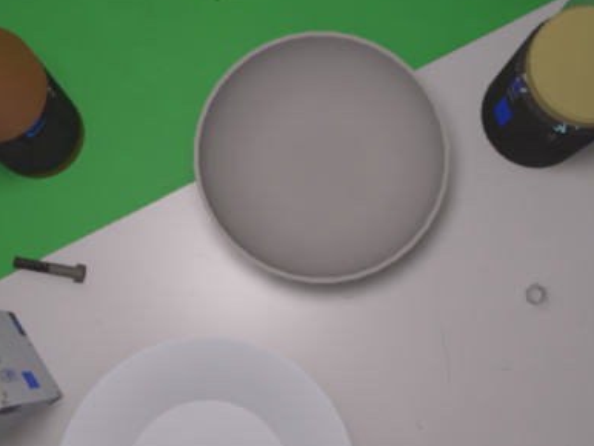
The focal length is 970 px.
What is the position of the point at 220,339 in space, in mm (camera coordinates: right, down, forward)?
(-49, 74, 620)

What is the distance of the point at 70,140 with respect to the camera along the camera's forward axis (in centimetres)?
61.7

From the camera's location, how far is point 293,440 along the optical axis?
24.54 inches

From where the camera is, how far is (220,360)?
623mm

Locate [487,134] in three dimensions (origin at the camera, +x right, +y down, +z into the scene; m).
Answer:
(0.127, -0.059, 0.652)

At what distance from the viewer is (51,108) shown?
55.8 cm

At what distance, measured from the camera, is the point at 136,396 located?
0.620 m

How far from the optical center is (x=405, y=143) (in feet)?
2.107

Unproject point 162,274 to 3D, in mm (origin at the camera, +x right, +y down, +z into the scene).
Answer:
(-89, 34, 643)

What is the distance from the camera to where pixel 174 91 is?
65.8cm

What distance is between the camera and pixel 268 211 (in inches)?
25.32

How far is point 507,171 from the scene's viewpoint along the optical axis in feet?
2.160
